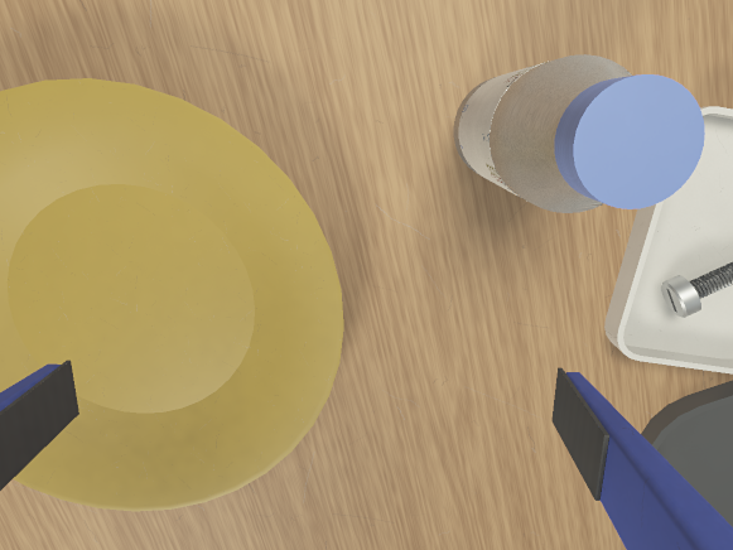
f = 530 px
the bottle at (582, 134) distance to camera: 0.118 m
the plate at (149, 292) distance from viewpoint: 0.259 m
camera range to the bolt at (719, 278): 0.242 m
